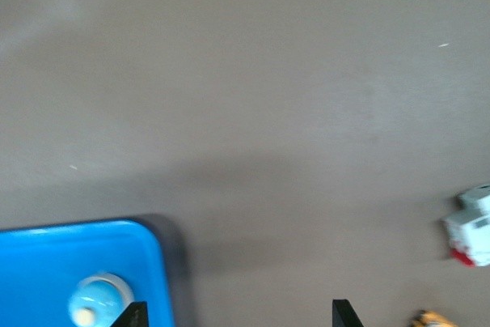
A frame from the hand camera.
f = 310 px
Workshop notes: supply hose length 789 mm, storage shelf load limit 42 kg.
Q: Say whether the point at [97, 299] is less than 60 cm from the pincer tips. Yes or no?
A: yes
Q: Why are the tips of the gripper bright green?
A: They aren't green; they're black.
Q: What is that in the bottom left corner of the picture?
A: A blue tray with a small round-topped object in it
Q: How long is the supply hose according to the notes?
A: The supply hose is 789 mm long.
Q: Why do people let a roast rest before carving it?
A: Resting helps the meat hold on to its juices so it stays moist when sliced.
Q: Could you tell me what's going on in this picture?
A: A gripper is over a plain greyish-brown surface with a blue tray holding a small blue and white object on one side, and a white and red item and an orange one partly in view on the other.
